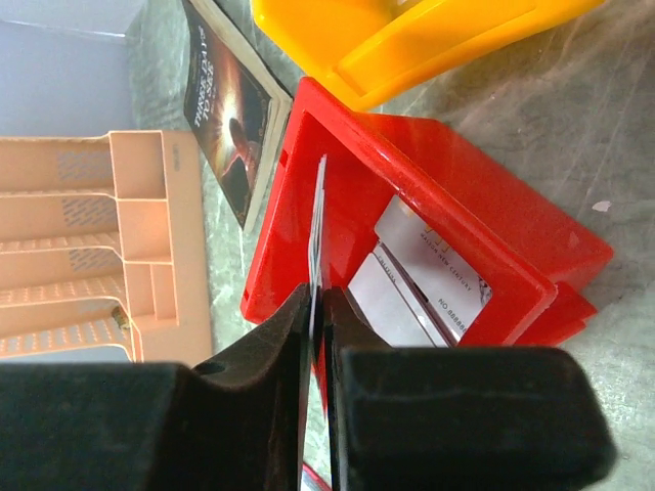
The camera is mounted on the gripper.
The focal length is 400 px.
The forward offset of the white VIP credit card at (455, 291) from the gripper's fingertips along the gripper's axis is 2.2 cm.
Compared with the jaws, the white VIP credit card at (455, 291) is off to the right.
